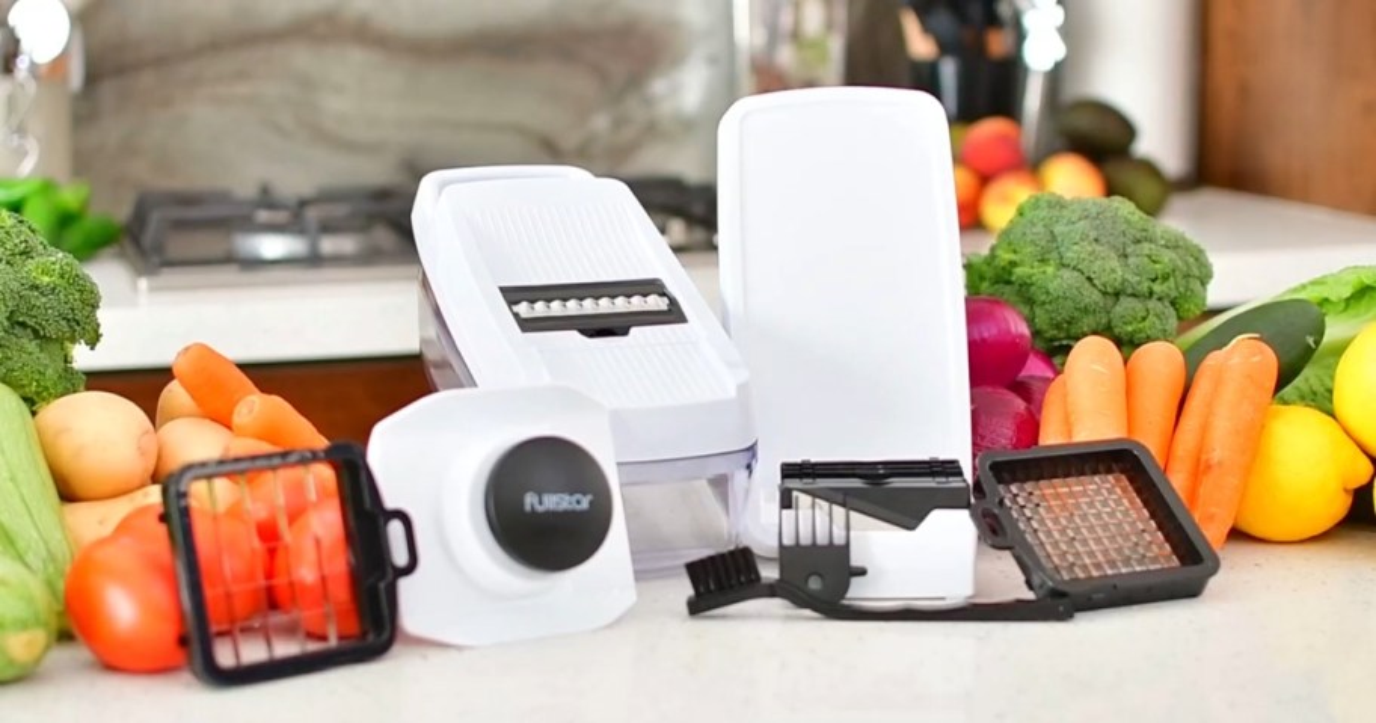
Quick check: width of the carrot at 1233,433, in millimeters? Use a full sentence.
The carrot at 1233,433 is approximately 30mm in width.

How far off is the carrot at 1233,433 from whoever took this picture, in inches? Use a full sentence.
From the viewpoint of this photo, the carrot at 1233,433 is 61.7in away.

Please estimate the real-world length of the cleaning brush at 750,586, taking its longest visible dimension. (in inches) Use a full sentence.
The estimated length of the cleaning brush at 750,586 is 7.2in.

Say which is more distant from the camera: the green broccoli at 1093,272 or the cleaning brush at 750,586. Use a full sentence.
Comparing the cleaning brush at 750,586 and the green broccoli at 1093,272, the more distant object is the green broccoli.

